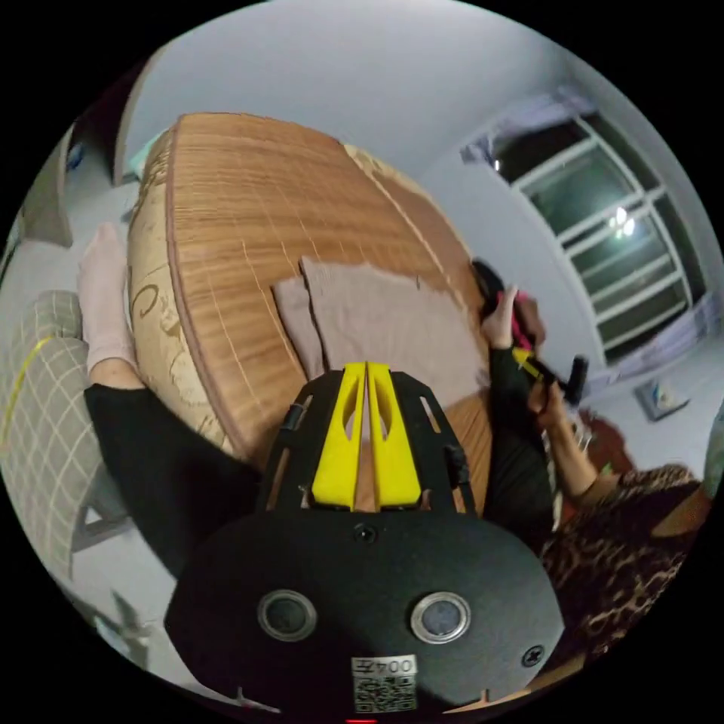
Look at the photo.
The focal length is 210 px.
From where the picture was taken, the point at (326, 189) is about 0.553 metres away.
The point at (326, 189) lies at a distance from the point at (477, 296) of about 0.936 metres.
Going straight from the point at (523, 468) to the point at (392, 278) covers 0.722 metres.
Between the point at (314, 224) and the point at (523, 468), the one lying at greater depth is the point at (523, 468).
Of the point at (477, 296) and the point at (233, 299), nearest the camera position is the point at (233, 299).
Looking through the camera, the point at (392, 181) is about 1.016 metres away.
